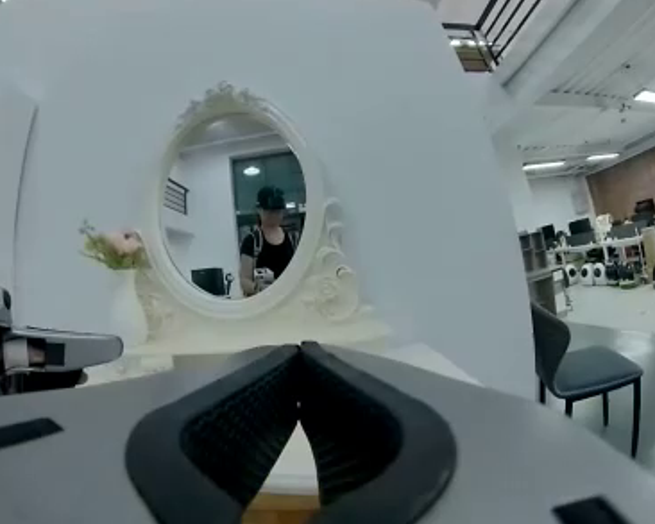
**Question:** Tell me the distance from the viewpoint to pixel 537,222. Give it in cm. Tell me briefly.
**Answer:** Looking through the camera, pixel 537,222 is about 380.0 centimeters away.

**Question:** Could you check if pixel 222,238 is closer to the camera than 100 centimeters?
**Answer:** yes

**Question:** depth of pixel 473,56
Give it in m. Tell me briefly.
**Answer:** Seen from the camera, pixel 473,56 lies at a depth of 2.395 meters.

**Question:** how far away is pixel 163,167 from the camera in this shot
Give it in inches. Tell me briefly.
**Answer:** The distance between the lens and pixel 163,167 is 27.3 inches.

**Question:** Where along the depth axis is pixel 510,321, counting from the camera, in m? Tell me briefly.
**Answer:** Measured from the camera, pixel 510,321 is 0.751 meters away.

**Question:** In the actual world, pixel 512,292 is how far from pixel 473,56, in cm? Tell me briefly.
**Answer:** The segment joining pixel 512,292 and pixel 473,56 has a length of 314.8 centimeters.

